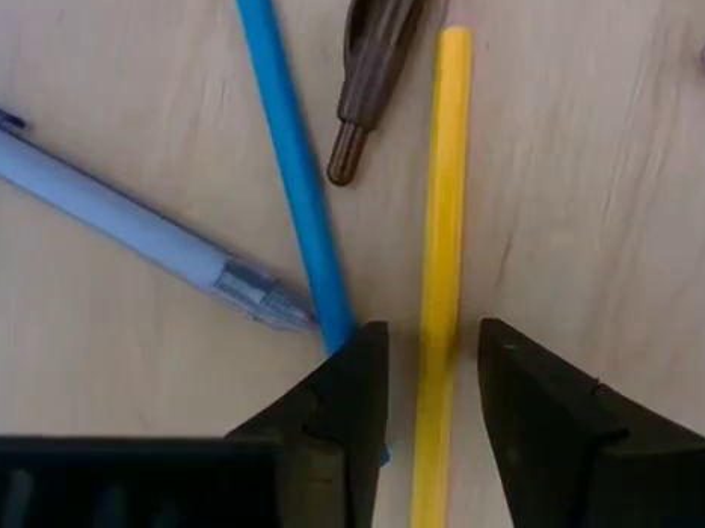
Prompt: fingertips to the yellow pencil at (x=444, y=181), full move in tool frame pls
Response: 0.2 cm right; 3.6 cm up; 0.5 cm forward

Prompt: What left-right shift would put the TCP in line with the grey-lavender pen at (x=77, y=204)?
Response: 7.7 cm left

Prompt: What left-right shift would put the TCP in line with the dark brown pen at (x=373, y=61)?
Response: 1.3 cm left

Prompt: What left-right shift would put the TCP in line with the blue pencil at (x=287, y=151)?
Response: 3.1 cm left

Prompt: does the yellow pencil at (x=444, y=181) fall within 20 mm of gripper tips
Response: no

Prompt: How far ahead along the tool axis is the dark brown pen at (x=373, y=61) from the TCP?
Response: 1.3 cm

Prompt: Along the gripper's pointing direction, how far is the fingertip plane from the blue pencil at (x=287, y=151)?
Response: 0.8 cm

